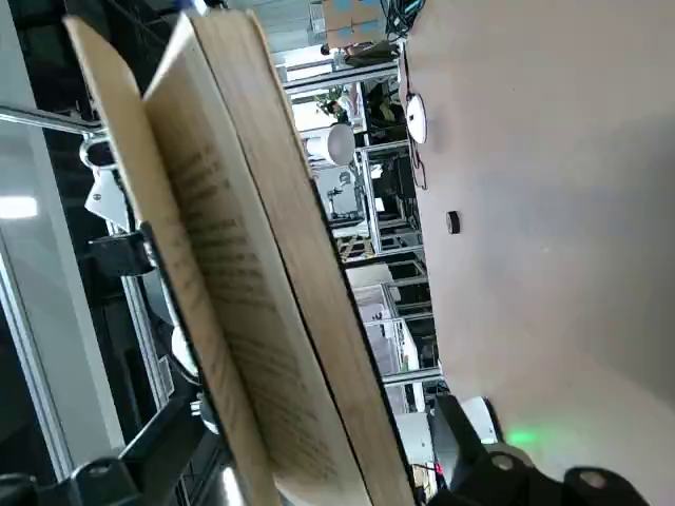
Comparing pixel column 118, row 66 with pixel column 488, row 114, the nearer to the camera is pixel column 118, row 66.
Checking pixel column 479, row 246 against pixel column 542, row 51, the farther from the camera turns out to be pixel column 479, row 246.
The range from the camera to pixel column 617, row 256 is 0.390 m.
The straight-line distance between pixel column 542, row 51 and pixel column 267, row 134 is 0.483 m.
From the lens, pixel column 267, row 134 is about 0.111 m away.
Pixel column 492, row 292 has a depth from the camera of 0.800 m.
